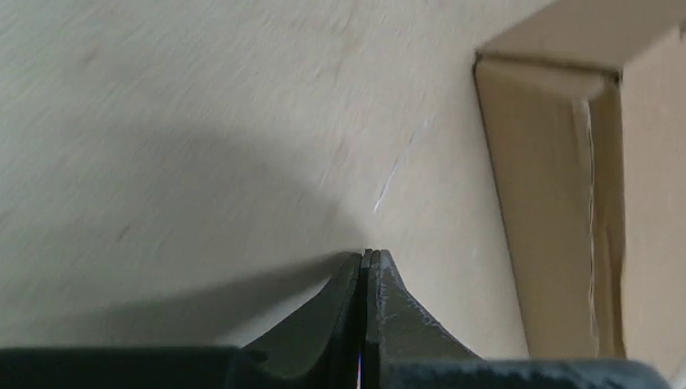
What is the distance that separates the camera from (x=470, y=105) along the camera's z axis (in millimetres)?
164

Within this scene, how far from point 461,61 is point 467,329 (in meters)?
0.112

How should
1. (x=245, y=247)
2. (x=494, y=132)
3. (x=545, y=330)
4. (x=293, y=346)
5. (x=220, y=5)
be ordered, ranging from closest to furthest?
(x=293, y=346)
(x=220, y=5)
(x=245, y=247)
(x=494, y=132)
(x=545, y=330)

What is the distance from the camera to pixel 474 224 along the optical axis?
0.184m

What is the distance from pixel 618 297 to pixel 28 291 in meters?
0.165

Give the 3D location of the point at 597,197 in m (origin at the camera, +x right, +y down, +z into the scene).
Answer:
(0.075, 0.001, 0.137)

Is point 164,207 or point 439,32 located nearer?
point 164,207

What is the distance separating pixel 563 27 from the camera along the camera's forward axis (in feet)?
0.486

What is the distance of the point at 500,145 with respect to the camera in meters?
0.166

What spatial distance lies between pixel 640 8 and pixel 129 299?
168 mm

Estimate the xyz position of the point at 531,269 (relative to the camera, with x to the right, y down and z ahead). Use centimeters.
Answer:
(7.6, 3.0, 19.2)

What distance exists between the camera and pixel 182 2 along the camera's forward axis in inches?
4.20

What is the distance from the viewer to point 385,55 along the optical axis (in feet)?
0.454

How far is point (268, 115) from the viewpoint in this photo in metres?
0.125

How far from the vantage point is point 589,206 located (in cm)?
14.0

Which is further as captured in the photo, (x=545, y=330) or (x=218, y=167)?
(x=545, y=330)

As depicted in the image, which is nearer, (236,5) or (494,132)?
(236,5)

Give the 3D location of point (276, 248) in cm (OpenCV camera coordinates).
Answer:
(-1.8, 1.5, 13.9)

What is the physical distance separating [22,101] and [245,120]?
0.044m

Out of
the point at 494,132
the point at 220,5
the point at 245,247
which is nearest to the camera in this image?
the point at 220,5

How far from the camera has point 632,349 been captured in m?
0.172

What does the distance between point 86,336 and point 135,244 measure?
0.023 m
